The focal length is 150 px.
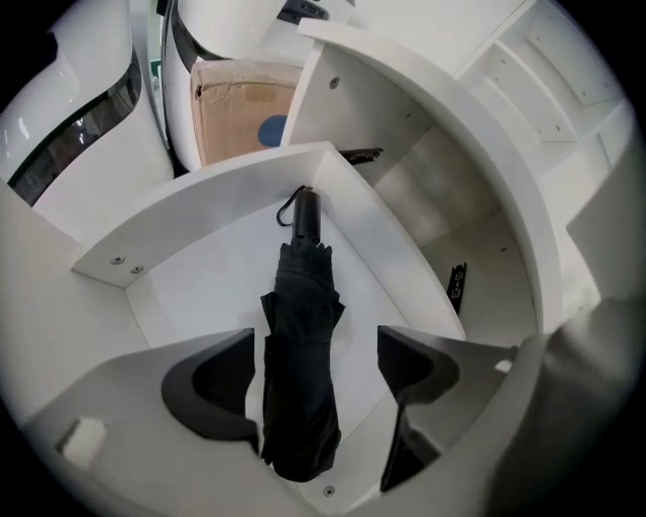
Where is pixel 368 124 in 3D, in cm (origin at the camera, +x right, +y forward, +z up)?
(9.0, 22.5, 24.6)

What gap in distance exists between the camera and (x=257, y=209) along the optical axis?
194 millimetres

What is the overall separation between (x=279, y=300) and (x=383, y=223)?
0.138m

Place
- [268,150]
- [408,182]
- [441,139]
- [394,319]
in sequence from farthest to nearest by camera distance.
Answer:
[408,182], [441,139], [394,319], [268,150]

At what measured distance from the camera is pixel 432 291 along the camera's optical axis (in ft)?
0.515

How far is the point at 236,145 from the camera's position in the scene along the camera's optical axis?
0.706ft

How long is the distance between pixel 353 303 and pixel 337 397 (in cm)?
12.2

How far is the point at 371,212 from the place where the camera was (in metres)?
0.170

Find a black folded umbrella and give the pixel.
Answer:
[298, 374]

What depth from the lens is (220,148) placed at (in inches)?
8.01

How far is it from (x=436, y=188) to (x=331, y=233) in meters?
0.562

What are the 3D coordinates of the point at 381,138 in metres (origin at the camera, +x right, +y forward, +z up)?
(0.142, 0.293, 0.278)

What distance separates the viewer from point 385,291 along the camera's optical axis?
0.715ft

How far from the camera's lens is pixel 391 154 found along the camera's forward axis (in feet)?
1.369

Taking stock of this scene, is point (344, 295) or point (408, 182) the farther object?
point (408, 182)

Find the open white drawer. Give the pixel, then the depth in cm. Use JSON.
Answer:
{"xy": [203, 202], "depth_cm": 11.9}

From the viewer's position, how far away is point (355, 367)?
16.7 cm

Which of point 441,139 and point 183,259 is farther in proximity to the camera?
point 441,139

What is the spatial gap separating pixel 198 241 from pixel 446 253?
649mm
